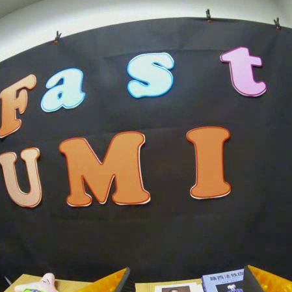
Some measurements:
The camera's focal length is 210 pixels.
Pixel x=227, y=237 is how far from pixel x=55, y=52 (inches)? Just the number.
48.9
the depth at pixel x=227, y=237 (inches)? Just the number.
28.2
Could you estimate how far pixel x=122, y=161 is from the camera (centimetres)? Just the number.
79.3
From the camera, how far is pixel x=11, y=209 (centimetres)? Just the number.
87.1
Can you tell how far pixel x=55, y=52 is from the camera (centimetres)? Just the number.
89.5
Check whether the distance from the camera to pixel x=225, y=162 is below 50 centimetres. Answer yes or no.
No
